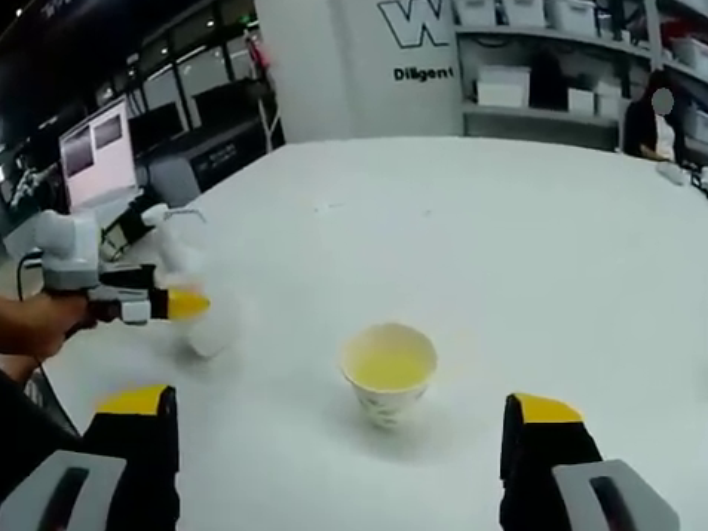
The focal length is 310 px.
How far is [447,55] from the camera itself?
7.135ft

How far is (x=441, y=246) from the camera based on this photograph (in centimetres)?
49.2

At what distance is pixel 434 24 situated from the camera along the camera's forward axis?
2.03 m

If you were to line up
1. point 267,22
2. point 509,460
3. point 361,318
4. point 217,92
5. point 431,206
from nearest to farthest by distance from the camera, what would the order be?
1. point 509,460
2. point 361,318
3. point 431,206
4. point 267,22
5. point 217,92

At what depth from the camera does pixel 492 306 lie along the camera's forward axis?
37.1cm

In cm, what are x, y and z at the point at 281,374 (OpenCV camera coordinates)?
(-8.0, 12.3, 33.1)

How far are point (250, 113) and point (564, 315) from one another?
3.02 metres

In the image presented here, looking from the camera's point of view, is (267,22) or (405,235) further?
(267,22)

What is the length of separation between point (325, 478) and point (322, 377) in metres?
0.12

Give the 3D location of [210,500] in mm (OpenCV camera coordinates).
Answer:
(-125, 221, 206)

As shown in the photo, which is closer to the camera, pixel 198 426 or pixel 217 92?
pixel 198 426

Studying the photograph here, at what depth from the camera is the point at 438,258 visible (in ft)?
1.54

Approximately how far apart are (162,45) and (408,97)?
3216 millimetres

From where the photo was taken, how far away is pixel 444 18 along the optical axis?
196.9cm

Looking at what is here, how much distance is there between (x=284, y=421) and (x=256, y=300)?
0.686 ft

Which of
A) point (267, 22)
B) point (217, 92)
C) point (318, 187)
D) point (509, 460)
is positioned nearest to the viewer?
point (509, 460)

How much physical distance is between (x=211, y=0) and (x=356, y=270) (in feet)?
12.65

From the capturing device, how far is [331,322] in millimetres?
390

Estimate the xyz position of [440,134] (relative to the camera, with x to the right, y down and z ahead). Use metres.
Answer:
(0.808, -1.186, 2.624)

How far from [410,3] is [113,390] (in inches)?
119.02

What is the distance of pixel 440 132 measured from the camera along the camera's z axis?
2614 mm

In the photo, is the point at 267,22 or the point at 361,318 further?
the point at 267,22

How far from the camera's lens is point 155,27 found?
8.369 feet
